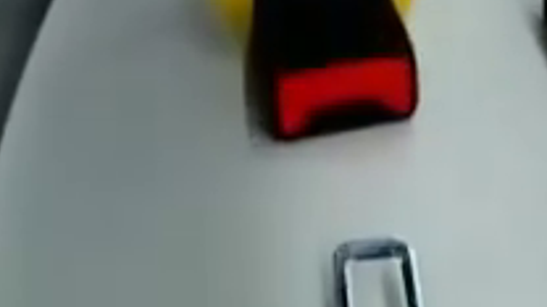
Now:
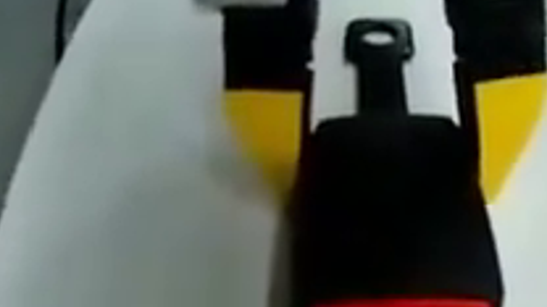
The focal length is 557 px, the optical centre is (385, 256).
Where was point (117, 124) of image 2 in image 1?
[109, 26]
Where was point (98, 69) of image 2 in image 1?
out of view
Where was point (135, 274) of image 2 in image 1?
[130, 116]
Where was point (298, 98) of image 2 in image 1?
out of view
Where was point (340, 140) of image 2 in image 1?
out of view
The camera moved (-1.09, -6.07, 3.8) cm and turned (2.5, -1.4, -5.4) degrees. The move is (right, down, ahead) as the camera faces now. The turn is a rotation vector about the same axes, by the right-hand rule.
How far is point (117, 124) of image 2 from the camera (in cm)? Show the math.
Same point in image 1: (109, 26)
Lens distortion: too large to triangulate
Depth ~ 19.8 cm
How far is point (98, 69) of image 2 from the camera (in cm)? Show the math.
Same point in image 1: out of view, so can't triangulate
Depth ~ 21.7 cm
